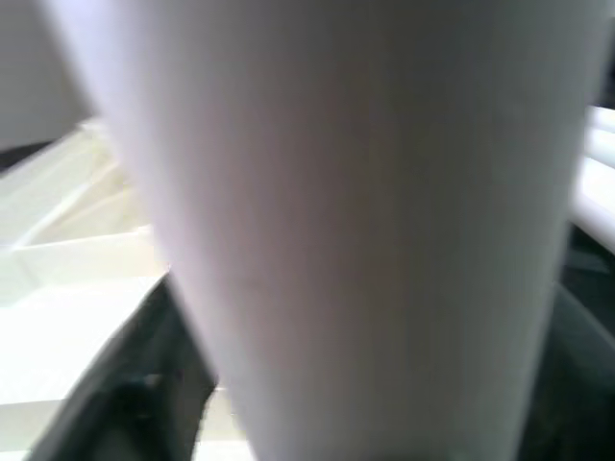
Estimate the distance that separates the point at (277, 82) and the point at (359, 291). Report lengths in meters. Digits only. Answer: 0.029
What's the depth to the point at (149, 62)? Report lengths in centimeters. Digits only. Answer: 4.7
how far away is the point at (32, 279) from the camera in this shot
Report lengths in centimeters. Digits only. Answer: 23.2
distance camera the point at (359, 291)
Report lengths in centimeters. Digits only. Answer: 5.4
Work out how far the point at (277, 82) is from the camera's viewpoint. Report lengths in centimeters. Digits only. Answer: 4.3
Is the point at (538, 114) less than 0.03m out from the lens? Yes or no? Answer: No
